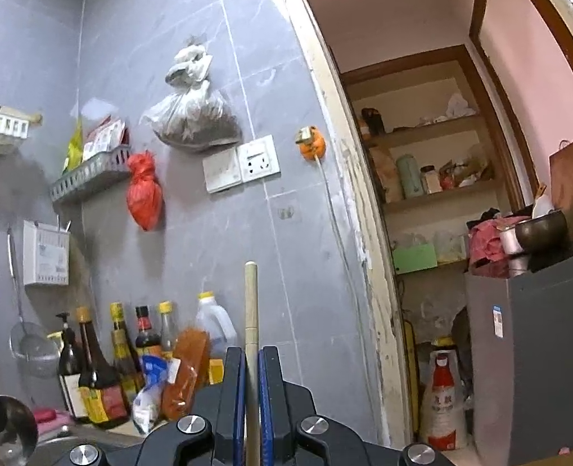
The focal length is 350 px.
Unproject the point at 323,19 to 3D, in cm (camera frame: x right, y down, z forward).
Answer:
(25.7, -130.2, 181.9)

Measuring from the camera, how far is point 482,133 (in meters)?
1.77

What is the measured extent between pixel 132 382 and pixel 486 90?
217.1 centimetres

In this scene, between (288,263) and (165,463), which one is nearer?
(165,463)

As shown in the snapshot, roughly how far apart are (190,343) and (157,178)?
419 mm

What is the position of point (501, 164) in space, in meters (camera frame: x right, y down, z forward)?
(1.212, -0.406, 1.642)

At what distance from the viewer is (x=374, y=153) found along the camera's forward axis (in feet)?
6.34

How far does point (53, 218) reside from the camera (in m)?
0.81

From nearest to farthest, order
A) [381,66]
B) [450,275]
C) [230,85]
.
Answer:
[230,85], [450,275], [381,66]

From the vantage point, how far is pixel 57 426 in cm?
56.0

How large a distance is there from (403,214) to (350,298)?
1415 millimetres

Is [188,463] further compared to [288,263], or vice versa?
[288,263]

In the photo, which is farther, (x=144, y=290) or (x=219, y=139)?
(x=144, y=290)

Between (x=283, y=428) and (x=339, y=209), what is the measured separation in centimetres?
62.1

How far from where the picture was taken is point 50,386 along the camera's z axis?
652mm

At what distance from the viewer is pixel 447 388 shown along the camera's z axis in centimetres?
136.3

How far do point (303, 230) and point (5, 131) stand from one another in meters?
0.74

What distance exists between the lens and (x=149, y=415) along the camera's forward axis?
57.8 centimetres

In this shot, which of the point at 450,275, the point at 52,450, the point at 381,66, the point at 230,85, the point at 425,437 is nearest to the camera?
the point at 52,450

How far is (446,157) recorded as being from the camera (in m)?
1.89

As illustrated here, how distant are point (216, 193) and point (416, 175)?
1463mm

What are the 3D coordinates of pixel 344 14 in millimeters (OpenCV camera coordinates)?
(388, -1325, 1782)

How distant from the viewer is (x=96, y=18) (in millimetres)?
994
